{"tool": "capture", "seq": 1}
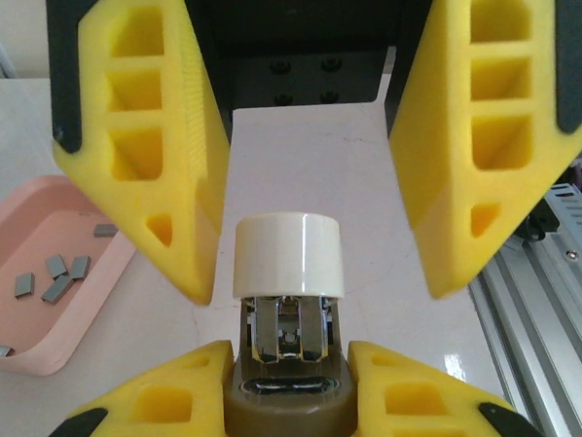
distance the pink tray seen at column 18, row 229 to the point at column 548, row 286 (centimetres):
48.0
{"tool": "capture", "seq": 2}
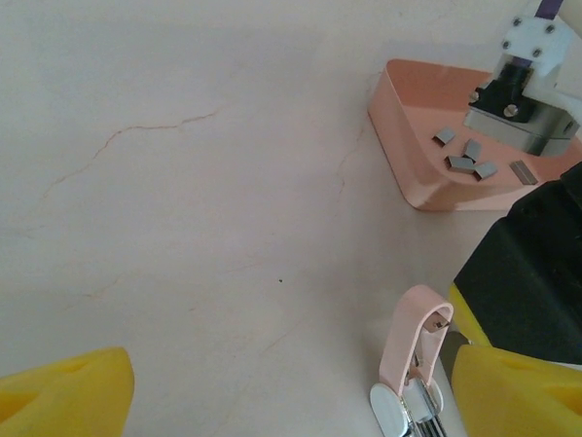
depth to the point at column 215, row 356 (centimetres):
19.3
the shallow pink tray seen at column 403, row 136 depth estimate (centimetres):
28.3
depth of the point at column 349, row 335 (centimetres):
22.1
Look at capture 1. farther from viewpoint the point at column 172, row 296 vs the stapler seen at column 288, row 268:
point at column 172, row 296
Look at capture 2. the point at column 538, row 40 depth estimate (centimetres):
17.0
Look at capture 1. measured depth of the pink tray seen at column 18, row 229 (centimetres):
36.1
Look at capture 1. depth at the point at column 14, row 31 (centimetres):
65.7
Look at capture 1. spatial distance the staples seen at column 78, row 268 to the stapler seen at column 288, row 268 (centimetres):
32.9
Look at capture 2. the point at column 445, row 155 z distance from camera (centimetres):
33.7
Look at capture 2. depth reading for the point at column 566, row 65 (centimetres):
53.6
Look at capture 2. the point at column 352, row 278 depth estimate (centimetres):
24.2
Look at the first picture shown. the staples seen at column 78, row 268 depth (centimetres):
33.7
